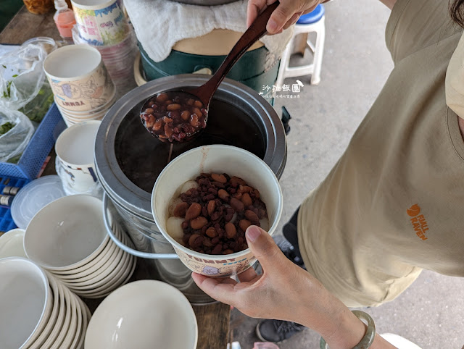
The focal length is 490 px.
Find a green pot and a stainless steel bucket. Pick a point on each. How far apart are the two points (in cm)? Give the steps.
Green pot: at (198, 61), depth: about 85.9 cm
Stainless steel bucket: at (149, 157), depth: about 81.7 cm
Offset in the image plane: about 18.6 cm
Depth offset = 85.9 - 81.7 = 4.2 cm
Distance = sqrt(offset in the image plane^2 + depth offset^2) = sqrt(18.6^2 + 4.2^2) = 19.1 cm
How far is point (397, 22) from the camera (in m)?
0.765
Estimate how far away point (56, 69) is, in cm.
88.8
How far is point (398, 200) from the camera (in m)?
0.735
